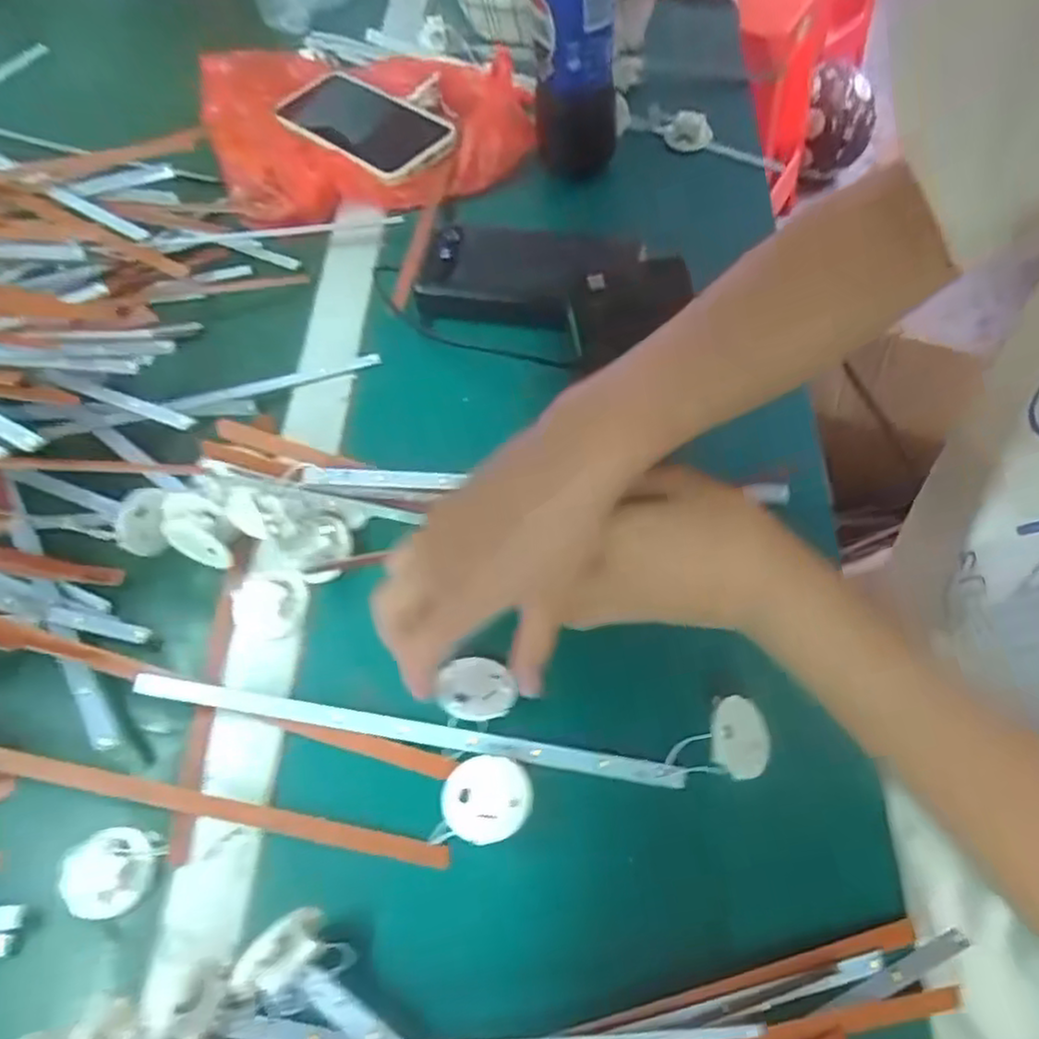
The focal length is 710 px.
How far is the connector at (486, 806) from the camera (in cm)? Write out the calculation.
Edges: (439, 801), (533, 800)
True size ≈ 4.5 cm
Apparent size = √((533 − 439)² + (801 − 800)²) = 94 px
Distance = focal length × true size ÷ apparent size = 710 × 4.5 ÷ 94 = 34.0 cm
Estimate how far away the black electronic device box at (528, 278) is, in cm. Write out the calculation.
Edges: (431, 239), (641, 256)
True size ≈ 14.9 cm
Apparent size = √((641 − 431)² + (256 − 239)²) = 211 px
Distance = focal length × true size ÷ apparent size = 710 × 14.9 ÷ 211 = 50.1 cm
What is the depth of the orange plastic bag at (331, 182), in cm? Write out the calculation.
Edges: (206, 138), (535, 138)
True size ≈ 27.6 cm
Apparent size = 535 − 206 = 329 px
Distance = focal length × true size ÷ apparent size = 710 × 27.6 ÷ 329 = 59.6 cm
